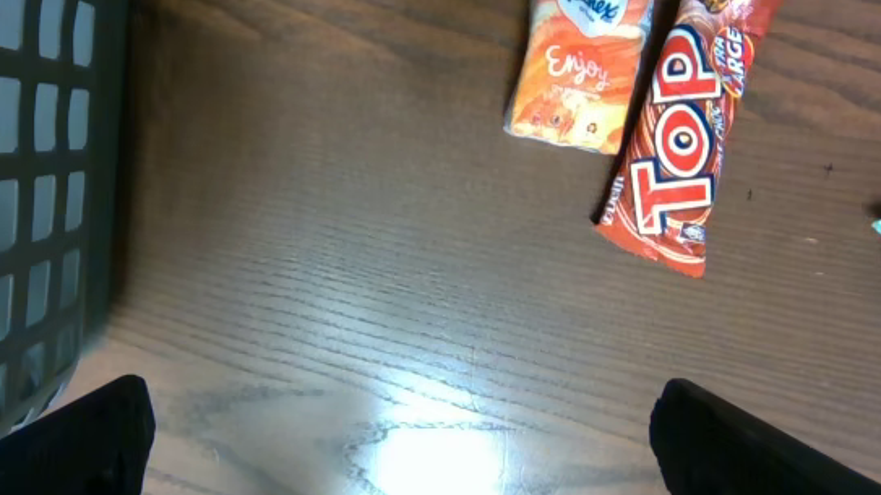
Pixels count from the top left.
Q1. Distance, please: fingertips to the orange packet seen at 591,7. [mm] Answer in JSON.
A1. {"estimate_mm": 200}

